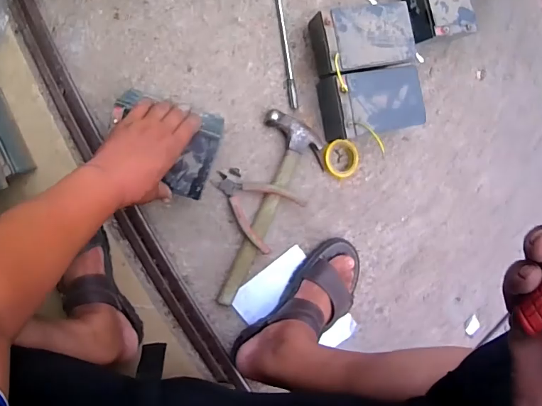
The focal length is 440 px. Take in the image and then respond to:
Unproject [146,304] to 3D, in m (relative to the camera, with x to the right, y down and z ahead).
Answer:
(-0.200, 0.172, 0.692)

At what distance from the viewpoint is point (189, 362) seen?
0.720m

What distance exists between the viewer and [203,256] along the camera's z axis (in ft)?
2.332

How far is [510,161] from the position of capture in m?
0.838

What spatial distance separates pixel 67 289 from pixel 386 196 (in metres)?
0.566

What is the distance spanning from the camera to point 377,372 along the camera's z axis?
45.0 centimetres

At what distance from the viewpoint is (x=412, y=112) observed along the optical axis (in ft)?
2.191

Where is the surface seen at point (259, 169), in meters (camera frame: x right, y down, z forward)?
(-0.019, -0.056, 0.726)

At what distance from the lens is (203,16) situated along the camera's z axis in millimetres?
659

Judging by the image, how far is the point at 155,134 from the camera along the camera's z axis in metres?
0.498

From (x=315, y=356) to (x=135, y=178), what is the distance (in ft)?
1.060

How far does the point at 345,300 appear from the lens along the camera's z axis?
731mm

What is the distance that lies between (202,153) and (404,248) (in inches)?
18.28

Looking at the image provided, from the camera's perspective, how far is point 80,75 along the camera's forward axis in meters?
0.615

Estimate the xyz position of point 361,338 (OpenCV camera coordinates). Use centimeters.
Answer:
(17.7, 26.2, 80.4)
